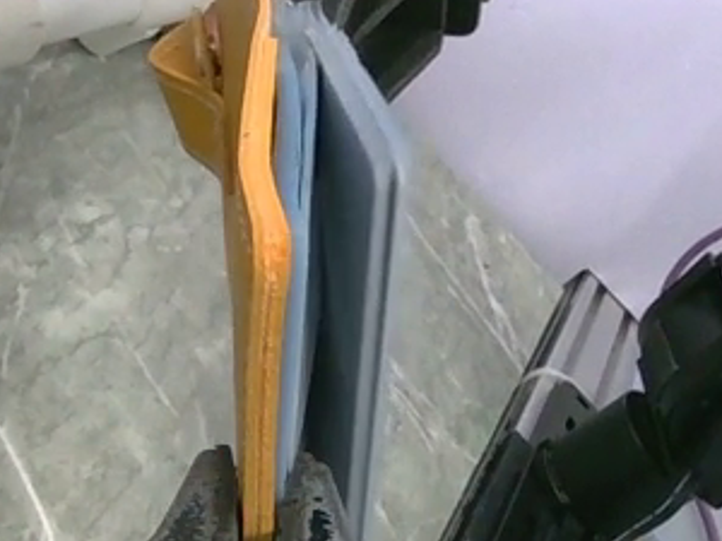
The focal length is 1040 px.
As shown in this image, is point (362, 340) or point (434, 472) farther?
point (434, 472)

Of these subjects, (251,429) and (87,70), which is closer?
(251,429)

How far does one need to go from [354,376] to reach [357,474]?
1.4 cm

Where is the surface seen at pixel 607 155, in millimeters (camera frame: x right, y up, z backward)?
(179, 83, -775)

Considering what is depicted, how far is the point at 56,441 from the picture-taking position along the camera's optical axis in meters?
0.34

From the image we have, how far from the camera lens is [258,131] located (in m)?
0.13

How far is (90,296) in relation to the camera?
15.83 inches

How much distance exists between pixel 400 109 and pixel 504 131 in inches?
3.19

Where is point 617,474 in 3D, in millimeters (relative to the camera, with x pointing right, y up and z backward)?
(124, -100, -504)

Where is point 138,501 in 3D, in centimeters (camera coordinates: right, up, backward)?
(-7.7, -8.0, -35.2)

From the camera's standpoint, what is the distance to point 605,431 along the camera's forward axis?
51.6 centimetres

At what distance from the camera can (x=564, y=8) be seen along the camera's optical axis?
74.7cm

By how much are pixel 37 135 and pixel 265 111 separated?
33.7 centimetres

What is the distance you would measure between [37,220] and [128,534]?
0.458 ft

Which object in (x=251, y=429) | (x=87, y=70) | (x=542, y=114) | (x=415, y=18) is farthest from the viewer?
(x=542, y=114)

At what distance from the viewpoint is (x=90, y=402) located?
1.202 feet

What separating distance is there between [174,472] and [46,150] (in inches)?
6.21

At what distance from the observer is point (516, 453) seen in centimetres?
54.7

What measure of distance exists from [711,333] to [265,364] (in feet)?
1.27

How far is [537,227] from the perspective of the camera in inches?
32.04

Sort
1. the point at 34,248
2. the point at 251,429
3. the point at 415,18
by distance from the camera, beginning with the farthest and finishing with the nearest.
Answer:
the point at 34,248 → the point at 415,18 → the point at 251,429

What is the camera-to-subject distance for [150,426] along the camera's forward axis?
37.8cm

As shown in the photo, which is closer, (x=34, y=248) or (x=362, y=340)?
(x=362, y=340)
